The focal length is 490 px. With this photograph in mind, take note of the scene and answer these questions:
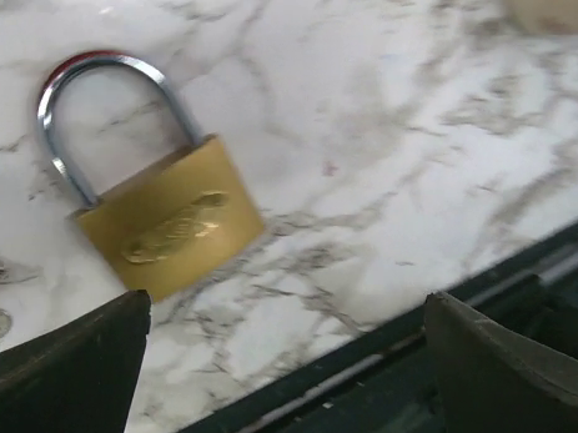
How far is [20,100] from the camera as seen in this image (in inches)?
7.25

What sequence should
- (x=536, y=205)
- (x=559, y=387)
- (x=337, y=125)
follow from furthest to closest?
(x=536, y=205) > (x=337, y=125) > (x=559, y=387)

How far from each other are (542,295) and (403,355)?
0.455ft

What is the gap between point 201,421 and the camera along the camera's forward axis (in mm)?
258

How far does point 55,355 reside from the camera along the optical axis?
0.096m

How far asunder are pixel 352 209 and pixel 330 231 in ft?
0.059

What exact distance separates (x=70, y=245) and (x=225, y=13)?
0.117m

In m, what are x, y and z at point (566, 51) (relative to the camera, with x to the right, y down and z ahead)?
(0.187, -0.111, 0.325)

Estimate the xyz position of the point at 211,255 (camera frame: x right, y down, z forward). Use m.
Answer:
(-0.034, 0.017, 0.217)

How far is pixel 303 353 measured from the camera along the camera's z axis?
28.0 centimetres

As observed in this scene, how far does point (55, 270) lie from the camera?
0.204 m

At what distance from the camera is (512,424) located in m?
0.084

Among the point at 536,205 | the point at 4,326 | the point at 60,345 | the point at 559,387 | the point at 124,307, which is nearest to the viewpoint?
the point at 559,387

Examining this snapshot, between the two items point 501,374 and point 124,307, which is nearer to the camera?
point 501,374

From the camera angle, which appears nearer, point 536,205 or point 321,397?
point 321,397

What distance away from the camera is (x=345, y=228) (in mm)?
272

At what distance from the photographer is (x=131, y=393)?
0.135 meters

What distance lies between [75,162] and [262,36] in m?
0.097

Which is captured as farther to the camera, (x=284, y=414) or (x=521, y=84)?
(x=521, y=84)

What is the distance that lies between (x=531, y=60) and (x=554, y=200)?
0.365 feet

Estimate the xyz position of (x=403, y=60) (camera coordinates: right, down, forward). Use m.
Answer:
(0.062, -0.083, 0.263)

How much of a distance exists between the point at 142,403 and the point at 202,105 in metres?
0.146

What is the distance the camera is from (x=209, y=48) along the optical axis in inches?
8.36
